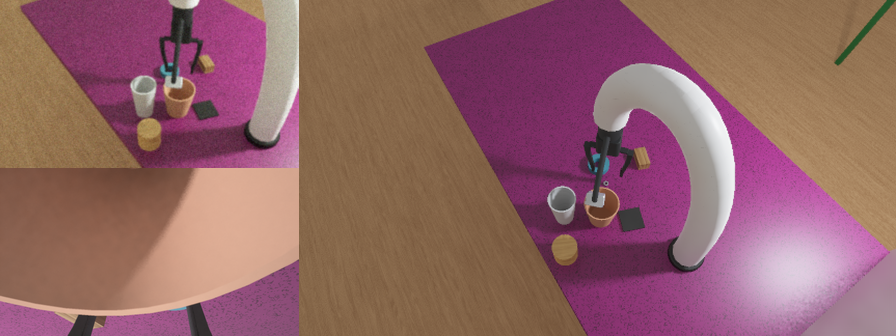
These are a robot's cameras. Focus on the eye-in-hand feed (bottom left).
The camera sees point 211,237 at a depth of 3.5 centimeters.
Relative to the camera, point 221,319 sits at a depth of 23.7 centimeters.
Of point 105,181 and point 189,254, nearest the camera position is point 189,254.
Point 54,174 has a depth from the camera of 6.0 centimeters.
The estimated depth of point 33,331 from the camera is 30.8 centimeters.
